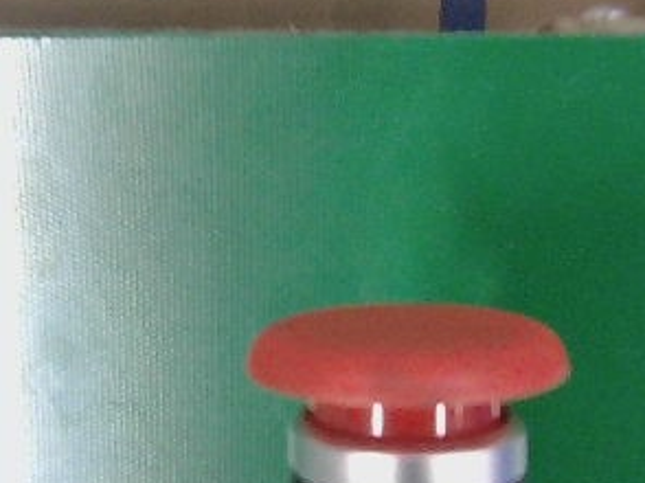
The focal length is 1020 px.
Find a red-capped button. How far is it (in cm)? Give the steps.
Location: (385, 372)
Endpoints: (251, 372), (569, 372)
Span in pixels = 569 - 251 = 318 px
Real span ~ 4.4 cm
Depth = focal length * real span / span in pixels = 1020 * 4.4 / 318 = 14.1 cm
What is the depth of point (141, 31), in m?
0.257
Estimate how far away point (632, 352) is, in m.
0.187
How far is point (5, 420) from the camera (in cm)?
20.1
